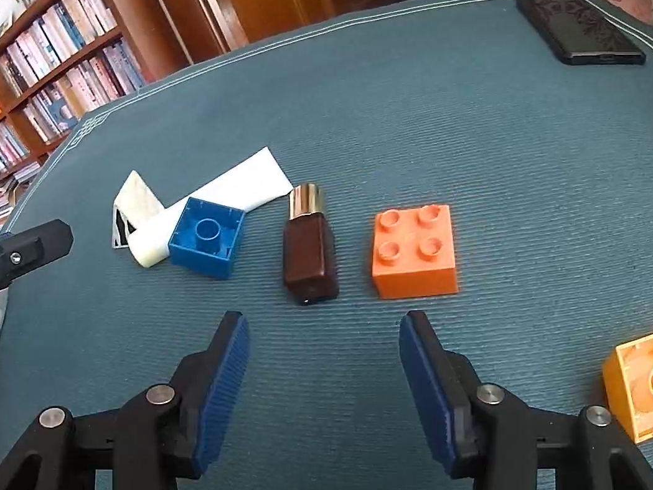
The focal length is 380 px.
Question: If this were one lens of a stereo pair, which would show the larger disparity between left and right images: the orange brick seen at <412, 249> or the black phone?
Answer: the orange brick

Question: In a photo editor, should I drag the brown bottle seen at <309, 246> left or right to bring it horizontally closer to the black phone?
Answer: right

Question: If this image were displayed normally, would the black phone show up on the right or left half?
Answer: right

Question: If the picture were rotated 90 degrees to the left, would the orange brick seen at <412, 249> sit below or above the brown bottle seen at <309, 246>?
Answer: above

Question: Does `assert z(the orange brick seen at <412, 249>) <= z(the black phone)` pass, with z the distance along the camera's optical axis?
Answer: yes

